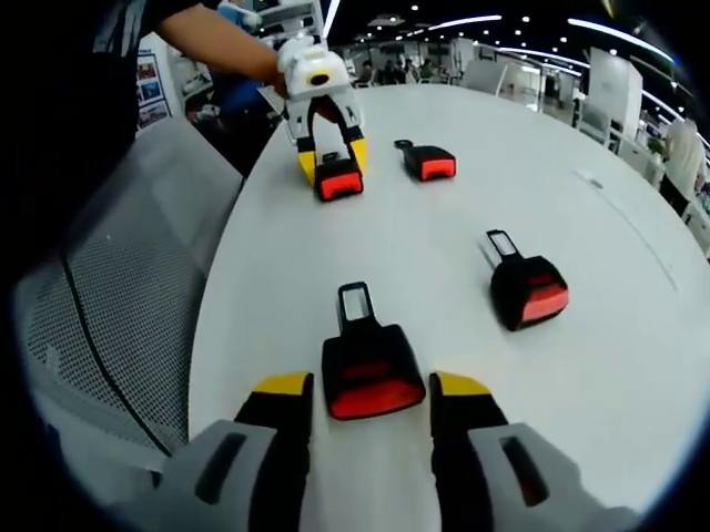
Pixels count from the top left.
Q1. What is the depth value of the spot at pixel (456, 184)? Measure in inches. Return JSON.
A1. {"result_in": 9.9}

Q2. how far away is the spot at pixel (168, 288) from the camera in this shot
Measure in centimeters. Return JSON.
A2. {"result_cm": 16.5}

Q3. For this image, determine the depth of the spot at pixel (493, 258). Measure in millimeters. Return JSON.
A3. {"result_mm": 173}

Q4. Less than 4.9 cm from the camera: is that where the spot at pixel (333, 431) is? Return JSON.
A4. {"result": false}

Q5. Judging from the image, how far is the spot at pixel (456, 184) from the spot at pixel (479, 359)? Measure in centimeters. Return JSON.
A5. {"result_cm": 20.7}

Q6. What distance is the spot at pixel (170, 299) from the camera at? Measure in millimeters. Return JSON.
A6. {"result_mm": 163}

